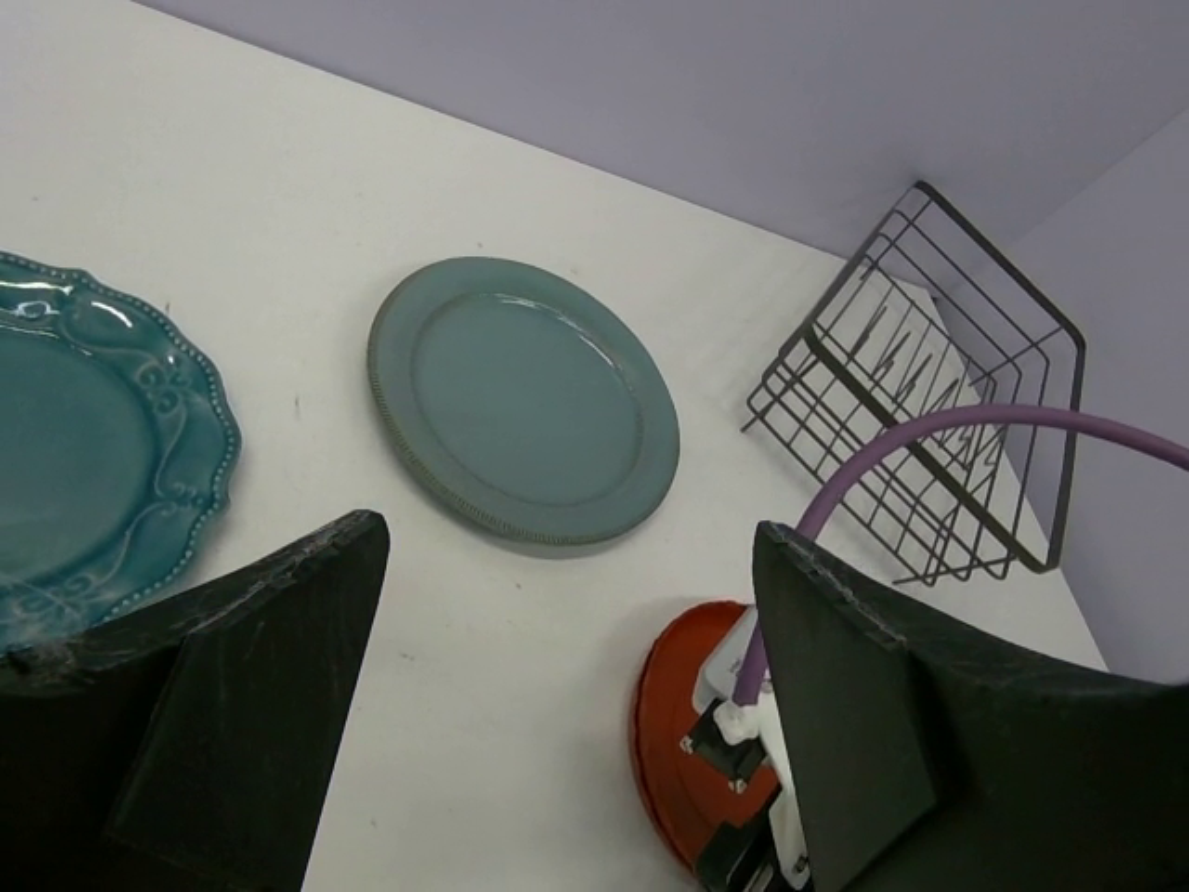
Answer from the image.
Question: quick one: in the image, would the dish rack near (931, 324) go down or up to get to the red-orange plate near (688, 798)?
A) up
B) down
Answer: B)

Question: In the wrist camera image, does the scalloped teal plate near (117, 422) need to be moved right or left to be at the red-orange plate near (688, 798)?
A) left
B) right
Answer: B)

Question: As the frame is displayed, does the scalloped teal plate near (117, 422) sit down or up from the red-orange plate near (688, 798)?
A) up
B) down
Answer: A)

